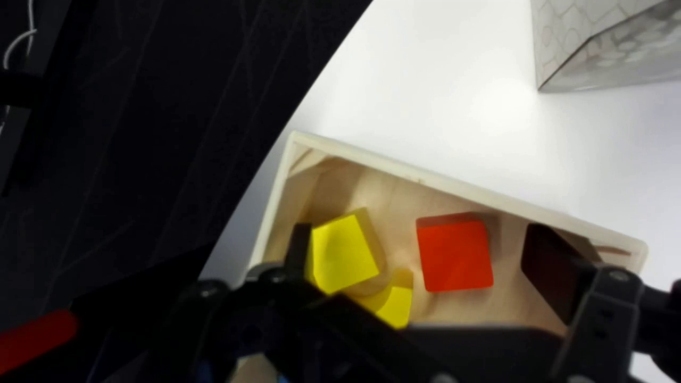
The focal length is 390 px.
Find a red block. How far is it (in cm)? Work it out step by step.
Location: (457, 255)
Opposite edges: (419, 256), (489, 249)
Size in the image = √((489 - 419)² + (256 - 249)²) = 70 px
Real size ≈ 2.9 cm
Distance from the camera = focal length · real size / size in the image = 390 · 2.9 / 70 = 16.2 cm
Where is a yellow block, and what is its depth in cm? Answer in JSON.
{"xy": [341, 255], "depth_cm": 17.3}
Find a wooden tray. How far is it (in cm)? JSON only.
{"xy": [458, 189], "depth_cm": 13.8}
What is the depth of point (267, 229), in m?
0.152
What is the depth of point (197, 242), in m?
1.090
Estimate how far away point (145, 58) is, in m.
1.078
